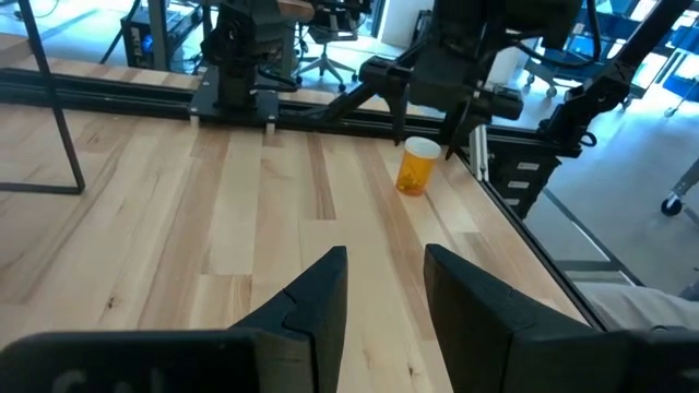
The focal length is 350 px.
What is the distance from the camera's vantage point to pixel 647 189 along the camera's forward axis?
2783mm

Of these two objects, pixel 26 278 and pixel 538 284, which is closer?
pixel 26 278

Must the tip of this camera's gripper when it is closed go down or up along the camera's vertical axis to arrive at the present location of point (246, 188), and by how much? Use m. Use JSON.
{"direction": "up", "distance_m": 0.033}

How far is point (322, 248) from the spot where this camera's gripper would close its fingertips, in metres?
0.25

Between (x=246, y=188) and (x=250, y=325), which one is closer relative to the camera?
(x=250, y=325)

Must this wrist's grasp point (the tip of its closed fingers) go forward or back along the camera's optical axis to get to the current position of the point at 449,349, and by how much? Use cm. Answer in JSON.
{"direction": "back", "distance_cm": 2.4}

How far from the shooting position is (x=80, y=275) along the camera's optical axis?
277mm

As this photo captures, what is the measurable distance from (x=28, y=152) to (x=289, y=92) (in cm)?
36.7

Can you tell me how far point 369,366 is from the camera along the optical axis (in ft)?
0.86

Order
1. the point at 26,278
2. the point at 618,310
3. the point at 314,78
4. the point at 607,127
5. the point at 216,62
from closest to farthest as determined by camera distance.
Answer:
1. the point at 26,278
2. the point at 216,62
3. the point at 618,310
4. the point at 314,78
5. the point at 607,127

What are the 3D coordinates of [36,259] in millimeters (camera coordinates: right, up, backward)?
(-255, -47, -281)

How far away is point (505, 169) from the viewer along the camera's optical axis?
67.0 centimetres

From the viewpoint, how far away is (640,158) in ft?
11.00

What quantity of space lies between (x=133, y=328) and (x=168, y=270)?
5.6 centimetres

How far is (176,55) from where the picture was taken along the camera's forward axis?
1.85 meters

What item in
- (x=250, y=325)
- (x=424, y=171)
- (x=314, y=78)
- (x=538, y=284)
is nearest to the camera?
(x=250, y=325)

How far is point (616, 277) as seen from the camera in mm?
1797

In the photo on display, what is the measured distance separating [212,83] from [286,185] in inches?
10.46

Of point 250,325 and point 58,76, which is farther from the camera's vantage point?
point 58,76

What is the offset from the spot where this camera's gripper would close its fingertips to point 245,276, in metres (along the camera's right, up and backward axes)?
(-0.104, -0.048, -0.199)

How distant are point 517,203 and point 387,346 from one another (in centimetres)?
55.2

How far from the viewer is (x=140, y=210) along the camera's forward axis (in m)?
0.35

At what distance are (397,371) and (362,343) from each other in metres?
0.03

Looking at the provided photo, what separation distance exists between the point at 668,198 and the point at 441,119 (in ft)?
9.62

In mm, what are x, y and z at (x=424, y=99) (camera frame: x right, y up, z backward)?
(67, 95, -333)

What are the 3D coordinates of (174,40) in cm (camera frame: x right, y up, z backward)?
(-90.8, 80.9, -178.0)

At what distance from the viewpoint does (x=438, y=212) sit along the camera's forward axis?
0.45 m
